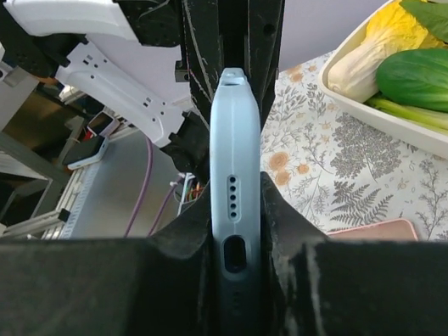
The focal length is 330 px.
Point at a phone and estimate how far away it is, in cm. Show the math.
Pixel: (103, 124)
Endpoints: (93, 134), (111, 116)
Size in pixels = √((111 − 93)² + (134 − 116)²) = 25 px
Real size ≈ 7.7 cm
Depth = focal length × real size / size in pixels = 330 × 7.7 / 25 = 101.6 cm
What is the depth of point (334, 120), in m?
0.597
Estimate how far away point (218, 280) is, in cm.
8.4
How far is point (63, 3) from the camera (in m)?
0.360
